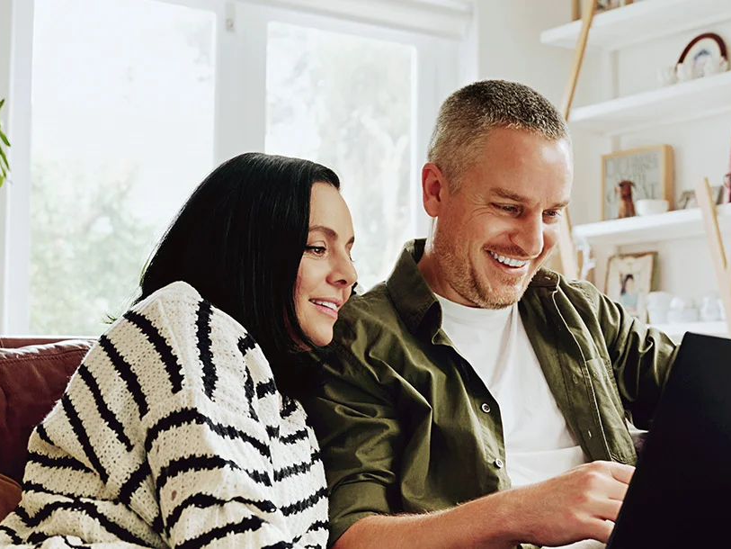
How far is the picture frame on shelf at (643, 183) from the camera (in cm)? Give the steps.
Edges: (636, 148), (636, 215)
Real size ≈ 18.7 cm
Apparent size = 215 - 148 = 67 px
Focal length ≈ 1360 px
Distance = focal length × real size / apparent size = 1360 × 18.7 / 67 = 379.6 cm
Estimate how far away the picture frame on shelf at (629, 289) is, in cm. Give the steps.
Edges: (638, 251), (638, 318)
Real size ≈ 18.3 cm
Apparent size = 318 - 251 = 67 px
Distance = focal length × real size / apparent size = 1360 × 18.3 / 67 = 371.5 cm
